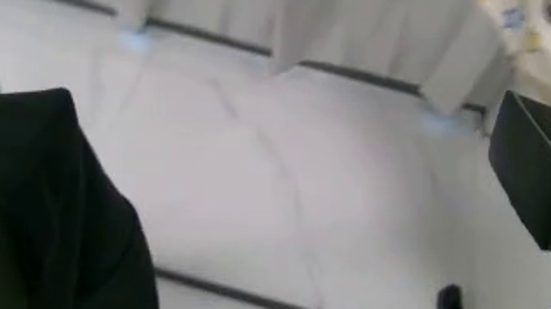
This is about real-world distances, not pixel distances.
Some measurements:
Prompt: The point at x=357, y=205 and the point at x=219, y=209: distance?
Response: 29 centimetres

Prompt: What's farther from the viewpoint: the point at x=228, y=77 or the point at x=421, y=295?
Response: The point at x=228, y=77

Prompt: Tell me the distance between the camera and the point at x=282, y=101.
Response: 135 centimetres

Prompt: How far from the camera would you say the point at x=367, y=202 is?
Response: 123 centimetres

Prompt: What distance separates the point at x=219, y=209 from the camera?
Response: 117 centimetres

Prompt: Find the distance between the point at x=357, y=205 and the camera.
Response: 122 centimetres

